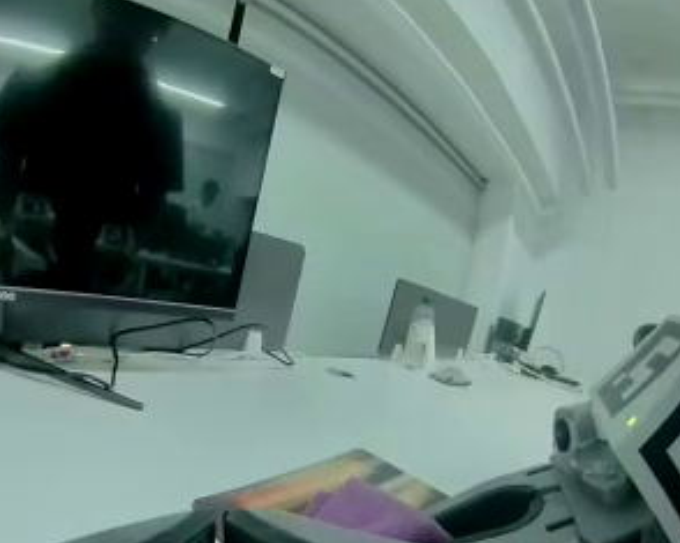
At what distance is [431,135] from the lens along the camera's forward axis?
5.529ft

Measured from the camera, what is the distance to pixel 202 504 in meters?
0.20

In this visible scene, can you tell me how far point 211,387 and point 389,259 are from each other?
1171 millimetres

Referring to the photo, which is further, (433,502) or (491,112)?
(491,112)

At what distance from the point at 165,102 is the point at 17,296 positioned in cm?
27.2

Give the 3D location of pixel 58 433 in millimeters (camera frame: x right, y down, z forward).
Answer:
(-239, 138, 214)

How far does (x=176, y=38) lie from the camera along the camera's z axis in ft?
1.16

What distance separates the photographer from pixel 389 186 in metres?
1.48

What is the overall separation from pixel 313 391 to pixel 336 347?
2.557 ft

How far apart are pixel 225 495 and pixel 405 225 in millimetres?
1477

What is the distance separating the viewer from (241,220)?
455 millimetres

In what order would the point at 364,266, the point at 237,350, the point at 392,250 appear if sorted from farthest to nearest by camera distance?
1. the point at 392,250
2. the point at 364,266
3. the point at 237,350

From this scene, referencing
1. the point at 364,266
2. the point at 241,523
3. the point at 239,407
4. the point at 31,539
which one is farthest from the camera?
the point at 364,266

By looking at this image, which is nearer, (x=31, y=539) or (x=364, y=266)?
(x=31, y=539)

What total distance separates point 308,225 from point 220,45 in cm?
77.1

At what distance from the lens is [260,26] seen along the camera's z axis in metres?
0.94

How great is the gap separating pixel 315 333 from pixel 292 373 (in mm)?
591

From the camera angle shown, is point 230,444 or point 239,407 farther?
point 239,407

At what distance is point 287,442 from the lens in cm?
35.2

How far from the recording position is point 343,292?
4.366ft

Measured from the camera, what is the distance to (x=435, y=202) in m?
1.79

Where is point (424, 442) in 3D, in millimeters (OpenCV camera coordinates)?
(128, 229, 465)

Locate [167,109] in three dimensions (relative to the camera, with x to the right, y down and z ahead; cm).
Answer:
(-18.1, -19.4, 35.8)
